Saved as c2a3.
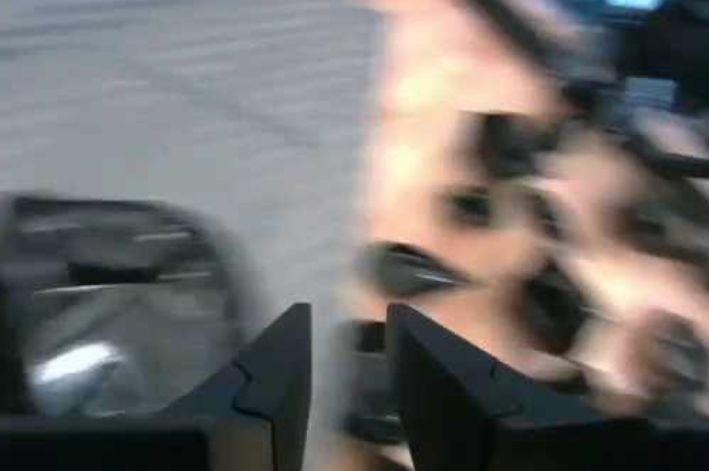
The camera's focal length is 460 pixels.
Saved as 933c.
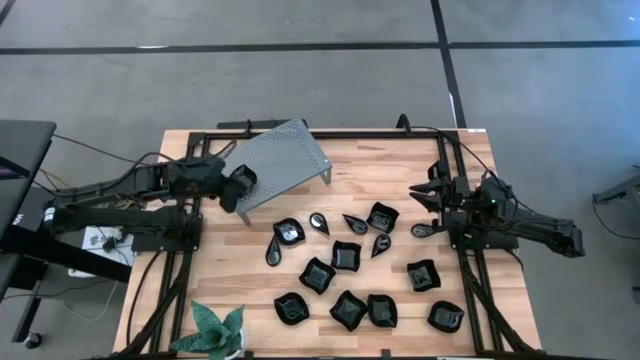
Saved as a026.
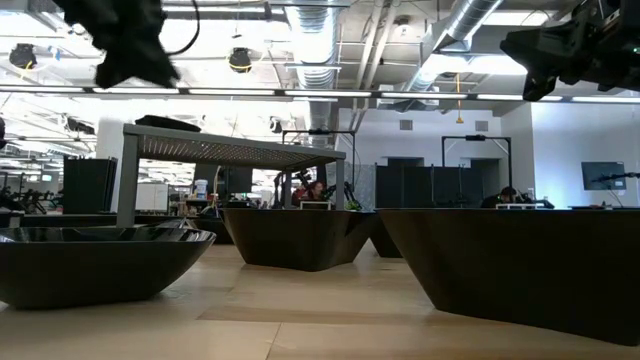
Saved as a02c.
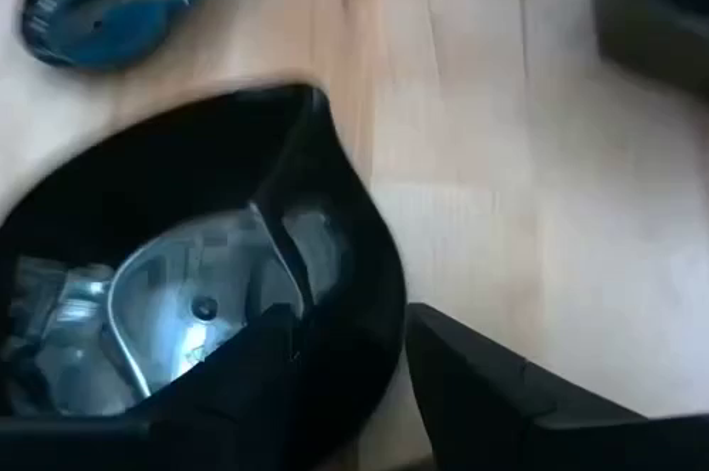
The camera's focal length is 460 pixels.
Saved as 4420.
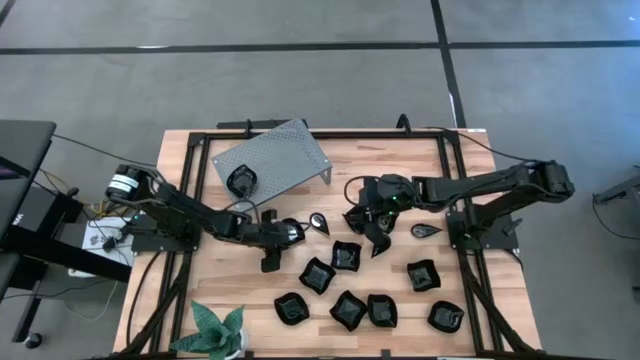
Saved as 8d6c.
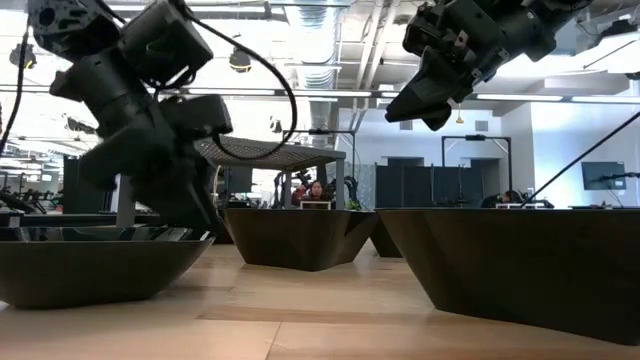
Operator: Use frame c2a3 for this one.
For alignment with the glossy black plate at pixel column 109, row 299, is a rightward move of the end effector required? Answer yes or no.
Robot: No.
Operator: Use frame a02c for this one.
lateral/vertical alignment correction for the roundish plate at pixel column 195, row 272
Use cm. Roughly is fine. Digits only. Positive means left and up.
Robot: (4, 1)
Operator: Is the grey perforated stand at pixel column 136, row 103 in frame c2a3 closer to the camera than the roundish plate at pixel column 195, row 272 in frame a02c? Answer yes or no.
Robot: No.
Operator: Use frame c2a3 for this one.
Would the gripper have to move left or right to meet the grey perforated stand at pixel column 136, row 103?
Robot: left
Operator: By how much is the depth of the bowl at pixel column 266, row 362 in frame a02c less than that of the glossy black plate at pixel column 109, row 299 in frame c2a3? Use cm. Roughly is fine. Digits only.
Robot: 22
